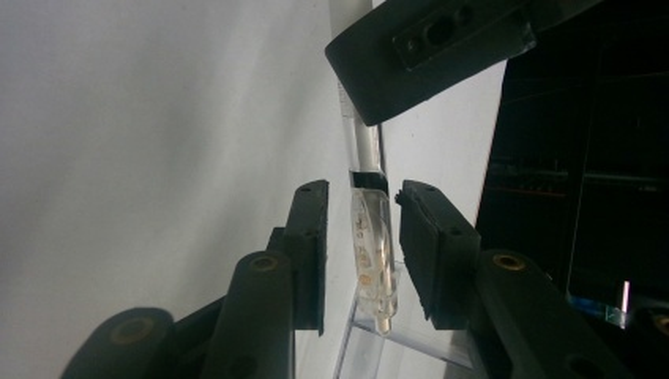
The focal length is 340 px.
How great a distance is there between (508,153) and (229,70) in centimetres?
161.3

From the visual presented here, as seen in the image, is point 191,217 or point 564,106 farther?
point 564,106

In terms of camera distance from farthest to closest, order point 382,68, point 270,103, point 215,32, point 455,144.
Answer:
point 455,144 → point 270,103 → point 215,32 → point 382,68

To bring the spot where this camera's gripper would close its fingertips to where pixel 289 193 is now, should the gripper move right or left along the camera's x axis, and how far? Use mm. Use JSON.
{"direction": "left", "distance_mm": 29}

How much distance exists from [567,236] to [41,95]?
1364 millimetres

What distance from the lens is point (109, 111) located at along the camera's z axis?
0.094 m

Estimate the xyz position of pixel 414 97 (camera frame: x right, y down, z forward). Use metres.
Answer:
(0.017, -0.019, 0.071)

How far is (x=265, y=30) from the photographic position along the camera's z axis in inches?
5.32

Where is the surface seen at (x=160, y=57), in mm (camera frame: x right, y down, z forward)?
(-53, -40, 103)

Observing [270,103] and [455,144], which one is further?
[455,144]

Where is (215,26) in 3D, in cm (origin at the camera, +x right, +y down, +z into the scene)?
(-4.1, -5.6, 11.7)

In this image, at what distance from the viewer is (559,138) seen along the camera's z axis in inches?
53.81

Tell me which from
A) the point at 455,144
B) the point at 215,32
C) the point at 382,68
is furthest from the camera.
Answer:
the point at 455,144

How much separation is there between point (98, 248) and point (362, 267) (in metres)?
0.077

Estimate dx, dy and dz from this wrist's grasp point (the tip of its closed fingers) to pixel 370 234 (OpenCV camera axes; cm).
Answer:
(0.2, 0.7, -0.7)

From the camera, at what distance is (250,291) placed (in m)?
0.062

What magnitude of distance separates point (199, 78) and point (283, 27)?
4.7 centimetres

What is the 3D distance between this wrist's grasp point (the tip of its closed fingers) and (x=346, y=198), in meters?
0.081

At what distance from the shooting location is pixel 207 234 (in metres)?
0.123

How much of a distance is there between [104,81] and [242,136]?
0.048 metres

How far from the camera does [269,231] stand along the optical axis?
148 mm

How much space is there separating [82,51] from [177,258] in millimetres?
66

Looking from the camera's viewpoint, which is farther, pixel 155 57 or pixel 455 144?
pixel 455 144

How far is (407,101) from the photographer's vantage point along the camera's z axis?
71 millimetres

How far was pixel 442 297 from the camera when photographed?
0.240 ft

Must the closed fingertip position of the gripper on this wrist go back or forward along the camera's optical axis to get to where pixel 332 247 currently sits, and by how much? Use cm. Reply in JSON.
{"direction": "forward", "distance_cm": 7.4}

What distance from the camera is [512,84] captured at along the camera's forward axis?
1.407 meters
